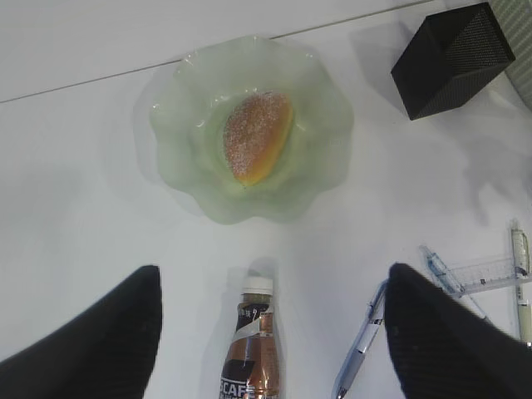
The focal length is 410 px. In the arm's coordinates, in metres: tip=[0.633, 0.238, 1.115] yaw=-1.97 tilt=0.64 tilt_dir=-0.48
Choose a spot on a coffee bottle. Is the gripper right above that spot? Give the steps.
Coffee bottle: pixel (250, 373)
Spot straight below the gripper: (250, 295)
Offset right in the picture ≈ 0.001 m
Offset up in the picture ≈ -0.068 m
Picture right, in the arm's axes = (cos(yaw), sin(yaw)) = (cos(-1.97), sin(-1.97)) = (-0.389, -0.921)
Picture up, in the arm's axes = (-sin(yaw), cos(yaw)) = (0.921, -0.389)
Move = offset right * picture right + offset up * picture up = 0.001 * (-0.389, -0.921) + (-0.068) * (0.921, -0.389) = (-0.063, 0.026) m
New position = tip + move = (0.633, 0.238) + (-0.063, 0.026) = (0.570, 0.264) m
Length of the move = sqrt((-0.063)^2 + 0.026^2) = 0.068 m
Lined up (within 0.02 m)? 0.068 >= 0.02, so no
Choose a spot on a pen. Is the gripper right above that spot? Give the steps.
Pen: pixel (374, 317)
Spot straight below the gripper: (250, 295)
Offset right in the picture ≈ 0.134 m
Offset up in the picture ≈ -0.020 m
Picture right, in the arm's axes = (cos(yaw), sin(yaw)) = (cos(-1.97), sin(-1.97)) = (-0.389, -0.921)
Picture up, in the arm's axes = (-sin(yaw), cos(yaw)) = (0.921, -0.389)
Move = offset right * picture right + offset up * picture up = 0.134 * (-0.389, -0.921) + (-0.020) * (0.921, -0.389) = (-0.071, -0.116) m
New position = tip + move = (0.633, 0.238) + (-0.071, -0.116) = (0.562, 0.122) m
Length of the move = sqrt((-0.071)^2 + (-0.116)^2) = 0.136 m
Lined up (within 0.02 m)? 0.136 >= 0.02, so no
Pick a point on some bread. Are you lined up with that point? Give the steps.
Bread: pixel (259, 124)
Spot straight below the gripper: (250, 295)
Offset right in the picture ≈ 0.005 m
Offset up in the picture ≈ 0.173 m
Picture right, in the arm's axes = (cos(yaw), sin(yaw)) = (cos(-1.97), sin(-1.97)) = (-0.389, -0.921)
Picture up, in the arm's axes = (-sin(yaw), cos(yaw)) = (0.921, -0.389)
Move = offset right * picture right + offset up * picture up = 0.005 * (-0.389, -0.921) + 0.173 * (0.921, -0.389) = (0.157, -0.072) m
New position = tip + move = (0.633, 0.238) + (0.157, -0.072) = (0.790, 0.166) m
Length of the move = sqrt(0.157^2 + (-0.072)^2) = 0.173 m
Lined up (within 0.02 m)? 0.173 >= 0.02, so no
